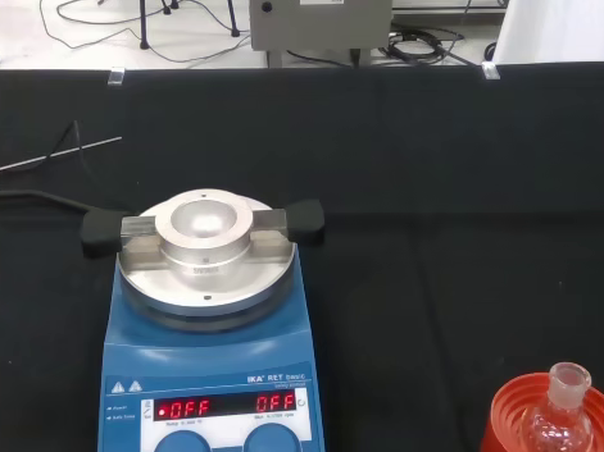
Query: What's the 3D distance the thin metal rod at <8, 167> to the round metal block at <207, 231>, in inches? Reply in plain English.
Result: I get 14.0 in.
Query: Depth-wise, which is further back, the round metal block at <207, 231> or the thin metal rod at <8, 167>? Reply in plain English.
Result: The thin metal rod, I'd say.
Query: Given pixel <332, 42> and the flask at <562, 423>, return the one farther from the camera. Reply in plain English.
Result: Pixel <332, 42>, it's more distant.
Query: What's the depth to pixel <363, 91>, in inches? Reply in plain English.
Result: Roughly 39.8 in from the viewpoint.
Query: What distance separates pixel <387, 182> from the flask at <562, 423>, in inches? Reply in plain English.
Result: Looks like 14.9 in.
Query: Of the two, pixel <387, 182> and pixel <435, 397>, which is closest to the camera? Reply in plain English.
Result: The nearer one is pixel <435, 397>.
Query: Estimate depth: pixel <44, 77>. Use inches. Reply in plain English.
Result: Around 40.2 in.
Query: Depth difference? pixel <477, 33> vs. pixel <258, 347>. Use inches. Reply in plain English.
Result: 83.1 in farther.
